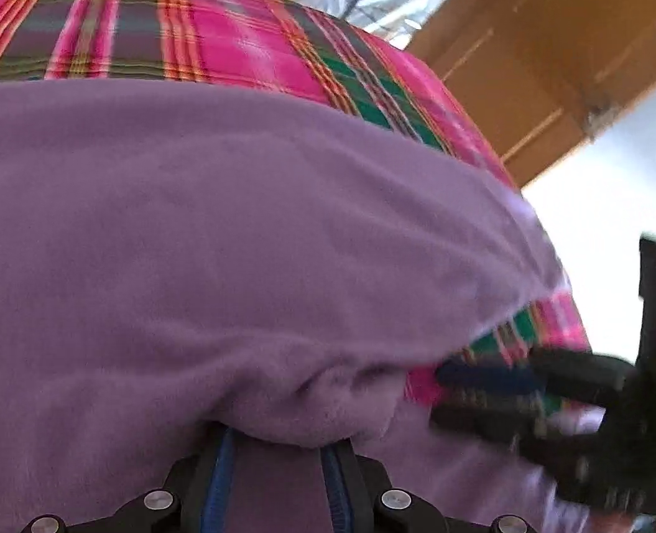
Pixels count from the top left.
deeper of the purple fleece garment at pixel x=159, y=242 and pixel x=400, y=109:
pixel x=400, y=109
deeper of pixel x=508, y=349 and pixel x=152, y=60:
pixel x=508, y=349
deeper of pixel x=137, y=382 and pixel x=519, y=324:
pixel x=519, y=324
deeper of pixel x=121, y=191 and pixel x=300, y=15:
pixel x=300, y=15
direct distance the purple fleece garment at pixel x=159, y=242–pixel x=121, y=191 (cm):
3.0
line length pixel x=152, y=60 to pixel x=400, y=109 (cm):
24.5
